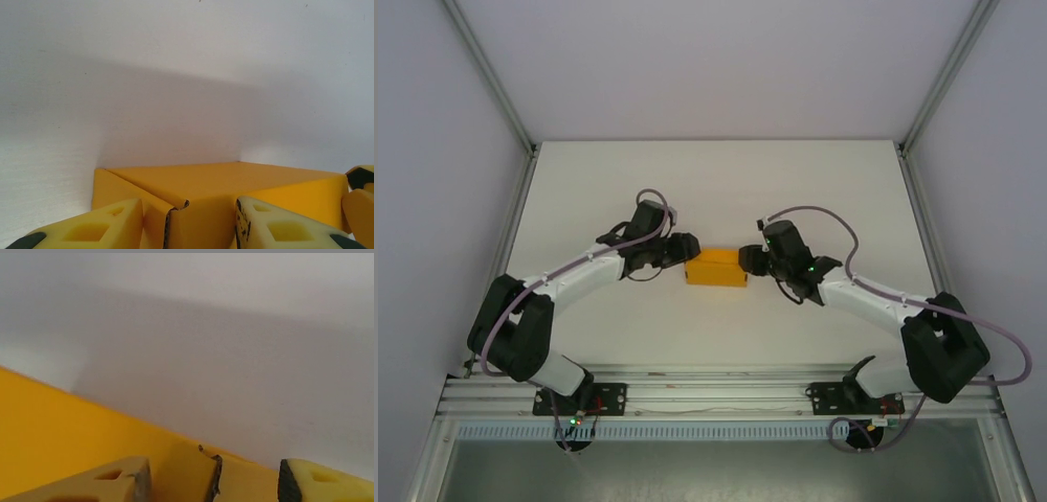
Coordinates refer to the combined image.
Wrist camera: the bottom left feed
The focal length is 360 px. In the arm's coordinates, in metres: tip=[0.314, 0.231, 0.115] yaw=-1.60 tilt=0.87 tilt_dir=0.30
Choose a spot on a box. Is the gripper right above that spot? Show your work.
Box: pixel (17, 422)
Spot straight below the gripper: (220, 480)
Error right in the picture ≈ -0.077 m
Error up in the picture ≈ 0.019 m
Picture right, in the arm's axes = (cos(yaw), sin(yaw)) = (cos(-1.60), sin(-1.60)) = (-0.029, -1.000)
Picture up, in the arm's axes = (-sin(yaw), cos(yaw)) = (1.000, -0.029)
Move = error right × picture right + error up × picture up = -0.077 × (-0.029, -1.000) + 0.019 × (1.000, -0.029) = (0.021, 0.076) m
New position = tip + move = (0.314, 0.231) + (0.021, 0.076) = (0.335, 0.307) m
Distance to move = √(0.021² + 0.076²) = 0.079 m
Lined up (within 0.02 m)? 0.079 ≥ 0.02, so no
